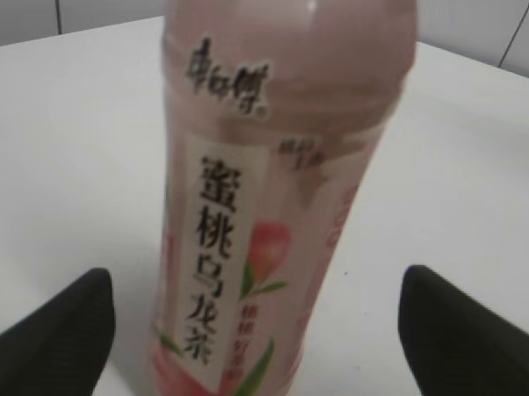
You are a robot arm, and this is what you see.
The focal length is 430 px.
offset fingertips→the bottle located at 242,169, gripper frame, all three axes
(in centimeters) A rough figure will do. left: 0, up: 4, back: 1
